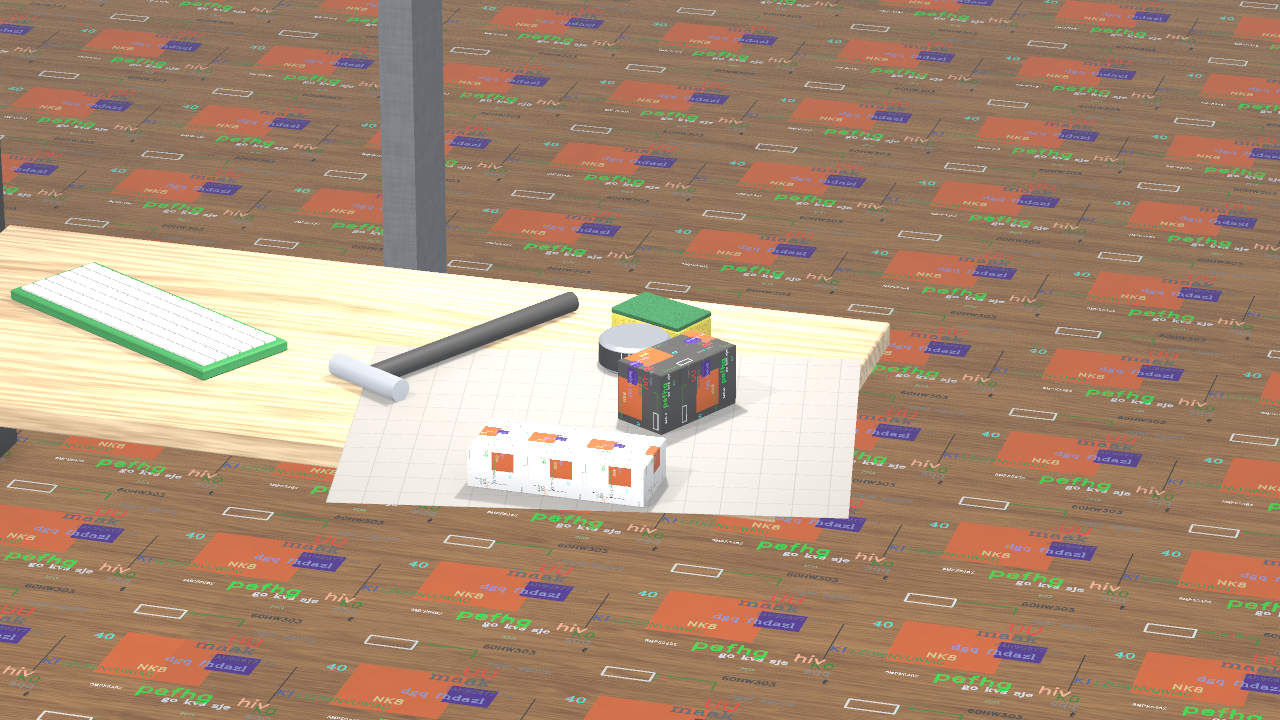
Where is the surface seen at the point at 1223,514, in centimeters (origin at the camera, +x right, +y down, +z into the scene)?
(88.8, 23.5, 717.9)

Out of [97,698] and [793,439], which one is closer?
[793,439]

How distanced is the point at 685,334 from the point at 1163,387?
7.727ft

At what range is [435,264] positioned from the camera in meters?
7.717

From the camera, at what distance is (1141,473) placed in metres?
7.319

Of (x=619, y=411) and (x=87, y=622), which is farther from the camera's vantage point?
(x=87, y=622)

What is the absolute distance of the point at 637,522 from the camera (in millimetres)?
7153

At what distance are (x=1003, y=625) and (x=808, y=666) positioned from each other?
31.5cm

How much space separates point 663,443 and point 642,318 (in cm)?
38.7

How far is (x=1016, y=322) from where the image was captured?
7.885 m

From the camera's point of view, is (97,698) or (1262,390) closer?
(97,698)

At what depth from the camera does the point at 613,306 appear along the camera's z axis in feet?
18.350

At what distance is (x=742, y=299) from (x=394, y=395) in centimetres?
261.2

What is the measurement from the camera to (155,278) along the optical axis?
5771mm

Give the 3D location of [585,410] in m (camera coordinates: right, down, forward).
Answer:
(-0.062, 0.058, 5.396)

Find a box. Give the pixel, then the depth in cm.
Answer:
(566,462), 515.6 cm

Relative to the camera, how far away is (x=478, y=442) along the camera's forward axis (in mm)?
5199

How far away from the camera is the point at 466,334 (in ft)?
18.184

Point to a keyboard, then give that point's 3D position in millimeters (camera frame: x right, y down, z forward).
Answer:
(149, 320), at (-582, -47, 5602)
